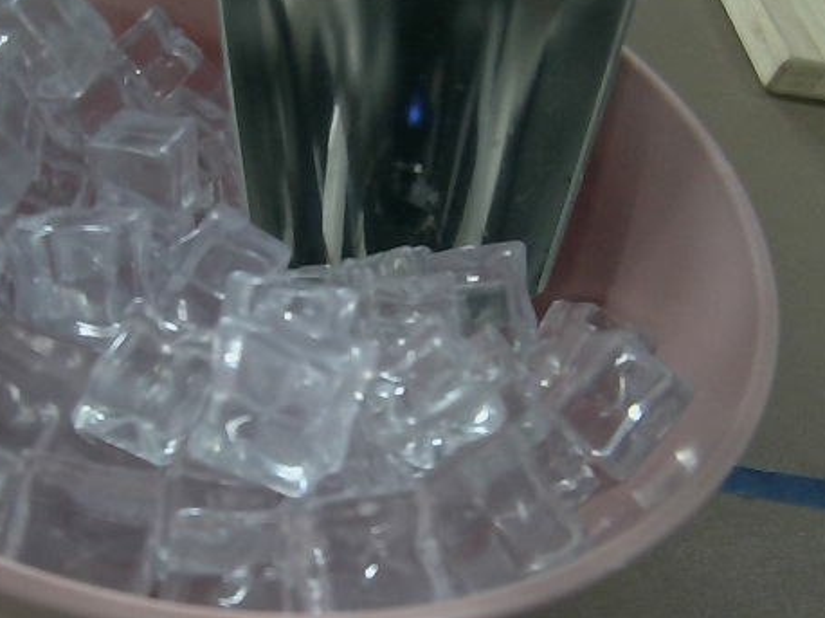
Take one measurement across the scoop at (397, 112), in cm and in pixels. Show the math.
Real size ≈ 8.7 cm
Endpoints: (235, 112), (602, 112)
Size in pixels = 602 - 235 = 367 px
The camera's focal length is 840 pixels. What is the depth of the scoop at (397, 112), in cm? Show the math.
Depth = focal length × real size / size in pixels = 840 × 8.7 / 367 = 19.9 cm
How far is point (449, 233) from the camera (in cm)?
20.9
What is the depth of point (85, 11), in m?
0.206
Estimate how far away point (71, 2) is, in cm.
20.4
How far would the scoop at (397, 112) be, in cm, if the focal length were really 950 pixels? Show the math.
Depth = focal length × real size / size in pixels = 950 × 8.7 / 367 = 22.5 cm
